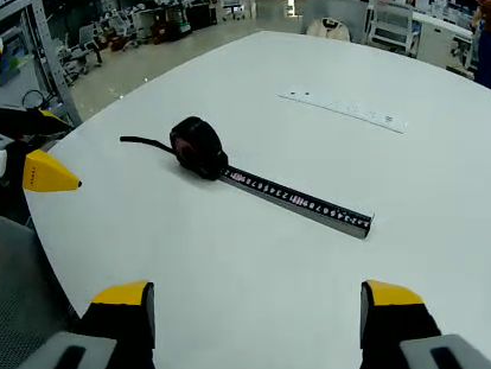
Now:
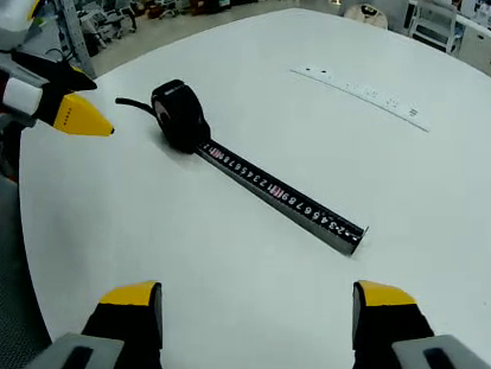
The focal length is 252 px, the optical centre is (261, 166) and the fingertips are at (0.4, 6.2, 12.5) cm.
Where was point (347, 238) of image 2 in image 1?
[360, 225]
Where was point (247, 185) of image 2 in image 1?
[270, 199]
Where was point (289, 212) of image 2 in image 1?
[311, 215]
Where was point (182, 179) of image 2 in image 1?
[204, 202]
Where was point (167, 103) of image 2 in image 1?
[191, 138]
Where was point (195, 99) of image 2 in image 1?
[213, 133]
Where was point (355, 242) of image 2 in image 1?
[366, 228]
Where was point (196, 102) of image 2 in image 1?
[215, 136]
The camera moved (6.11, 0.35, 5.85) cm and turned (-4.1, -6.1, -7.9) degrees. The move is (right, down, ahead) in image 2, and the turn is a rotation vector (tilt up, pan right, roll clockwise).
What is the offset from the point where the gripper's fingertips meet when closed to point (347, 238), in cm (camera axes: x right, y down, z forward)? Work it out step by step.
In image 1: (360, 225)
Lens distortion: too large to triangulate
Depth by eye ≈ 21.7 cm
Right of the camera ≈ 8.0 cm
Down from the camera ≈ 6.7 cm
From the fingertips = (right, down, depth) - fingertips = (8.0, 6.7, 21.7) - (0.4, 6.2, 12.5) = (7.6, 0.5, 9.2) cm
Would the fingertips close on that exact spot? no
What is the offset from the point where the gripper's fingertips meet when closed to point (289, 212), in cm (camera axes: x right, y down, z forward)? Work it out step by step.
In image 1: (311, 215)
Lens distortion: small
With the camera's turn undone = (311, 215) rotated by (4.1, 6.1, 7.9) degrees = (333, 206)
Disparity in x = 333 - 289 = 44 px
Pixels from centre = 333 - 261 = 72 px
Depth = (focal length × move right - pixels from centre × move ahead) / disparity = (252 × 6.11 - 72 × 5.85) / 44 = (1539.72 - 421.2) / 44 = 1118.52 / 44 = 25.4 cm
Right of the camera ≈ 3.0 cm
Down from the camera ≈ 4.8 cm
From the fingertips = (right, down, depth) - fingertips = (3.0, 4.8, 25.4) - (0.4, 6.2, 12.5) = (2.6, -1.4, 12.9) cm
Would the fingertips close on that exact spot? no
